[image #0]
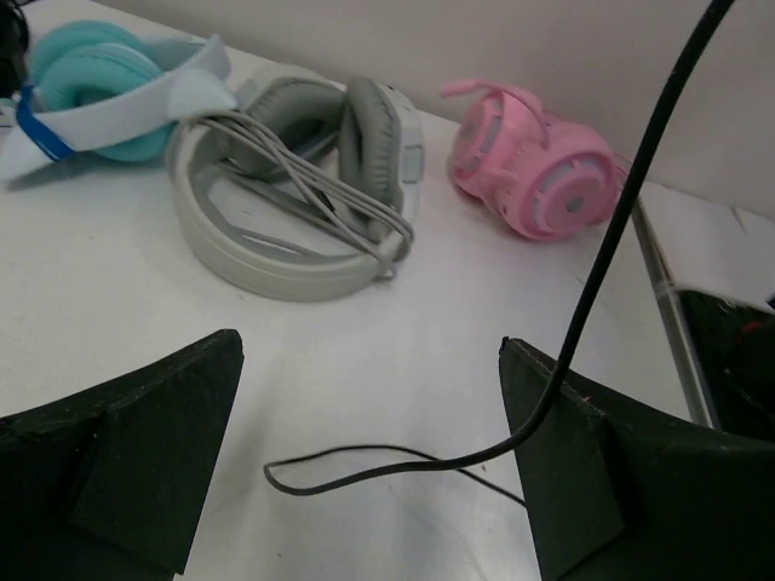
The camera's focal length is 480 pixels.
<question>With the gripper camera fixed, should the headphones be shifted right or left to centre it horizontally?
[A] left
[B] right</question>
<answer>[A] left</answer>
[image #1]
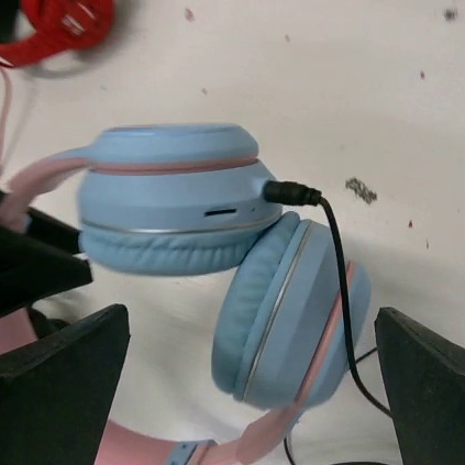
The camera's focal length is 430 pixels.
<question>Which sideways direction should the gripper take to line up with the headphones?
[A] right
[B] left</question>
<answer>[B] left</answer>
